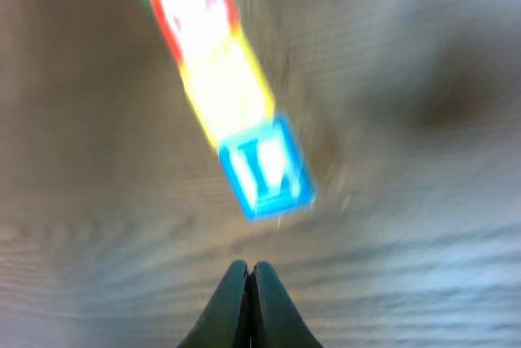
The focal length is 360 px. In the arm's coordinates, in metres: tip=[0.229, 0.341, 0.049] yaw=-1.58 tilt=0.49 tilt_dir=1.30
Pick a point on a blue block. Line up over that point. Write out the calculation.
Blue block: pixel (263, 162)
Spot straight below the gripper: (319, 193)
Gap right in the image ≈ -0.011 m
Gap up in the image ≈ 0.022 m
Image right, in the arm's axes = (cos(yaw), sin(yaw)) = (cos(-1.58), sin(-1.58)) = (-0.009, -1.000)
Image up, in the arm's axes = (-sin(yaw), cos(yaw)) = (1.000, -0.009)
Move = gap right * image right + gap up * image up = -0.011 * (-0.009, -1.000) + 0.022 * (1.000, -0.009) = (0.022, 0.011) m
Goal = tip + move = (0.229, 0.341) + (0.022, 0.011) = (0.251, 0.352) m
Length of the move = sqrt(0.022^2 + 0.011^2) = 0.025 m
Lined up already (within 0.02 m)? 0.025 >= 0.02, so no
